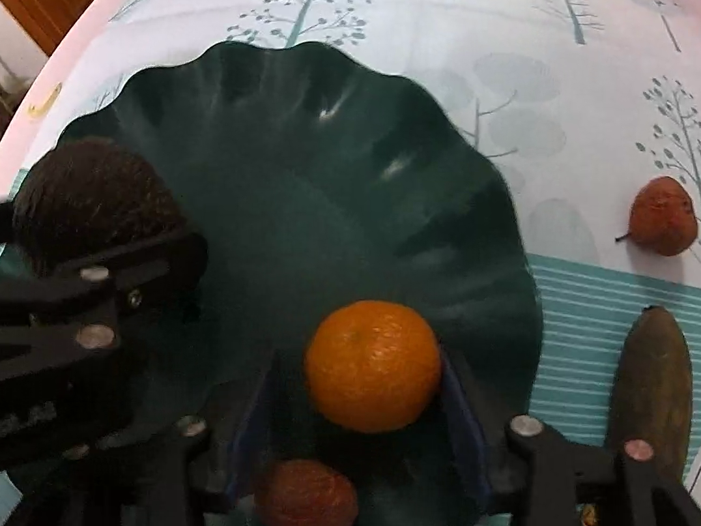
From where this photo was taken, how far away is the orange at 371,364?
Close to 98 millimetres.
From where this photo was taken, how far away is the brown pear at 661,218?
Close to 117 millimetres.
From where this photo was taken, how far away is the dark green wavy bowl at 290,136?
Close to 156 millimetres.
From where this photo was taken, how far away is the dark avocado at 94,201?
Close to 105 millimetres.
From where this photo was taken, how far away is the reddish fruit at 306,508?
Close to 91 millimetres.
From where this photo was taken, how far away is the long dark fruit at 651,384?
Close to 98 millimetres.
